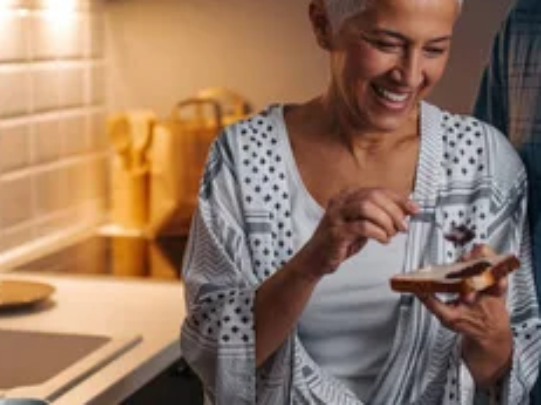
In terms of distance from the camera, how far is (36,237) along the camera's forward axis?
332 centimetres

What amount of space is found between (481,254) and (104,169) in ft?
7.49

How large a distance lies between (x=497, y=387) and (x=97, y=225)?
85.0 inches

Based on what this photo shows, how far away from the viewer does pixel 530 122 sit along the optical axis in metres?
1.89

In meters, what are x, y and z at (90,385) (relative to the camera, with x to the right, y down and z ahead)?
(-0.31, 0.32, 2.16)

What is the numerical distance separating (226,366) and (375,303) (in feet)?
0.78

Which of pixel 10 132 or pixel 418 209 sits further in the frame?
pixel 10 132

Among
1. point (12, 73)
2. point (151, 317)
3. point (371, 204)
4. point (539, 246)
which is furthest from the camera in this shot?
point (12, 73)

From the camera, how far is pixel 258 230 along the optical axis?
1.72 meters

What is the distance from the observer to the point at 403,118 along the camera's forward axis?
5.73 feet

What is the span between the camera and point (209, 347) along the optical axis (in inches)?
66.3

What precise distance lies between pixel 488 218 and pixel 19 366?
114 centimetres

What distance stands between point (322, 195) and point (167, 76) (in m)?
2.04

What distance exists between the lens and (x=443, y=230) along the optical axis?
5.75 feet

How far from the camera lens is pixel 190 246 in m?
1.77

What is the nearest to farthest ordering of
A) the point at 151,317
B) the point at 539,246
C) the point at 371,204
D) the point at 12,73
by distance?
the point at 371,204 < the point at 539,246 < the point at 151,317 < the point at 12,73

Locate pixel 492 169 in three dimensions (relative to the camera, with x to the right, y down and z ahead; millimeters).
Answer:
(320, -47, 1800)

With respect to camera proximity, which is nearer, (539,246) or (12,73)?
(539,246)

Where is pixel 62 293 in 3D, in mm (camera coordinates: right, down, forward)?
(-479, 210, 2841)

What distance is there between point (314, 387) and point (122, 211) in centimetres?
206

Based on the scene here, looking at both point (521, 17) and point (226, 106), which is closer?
point (521, 17)

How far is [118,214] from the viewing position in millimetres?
3692

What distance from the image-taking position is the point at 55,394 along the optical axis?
6.84 ft
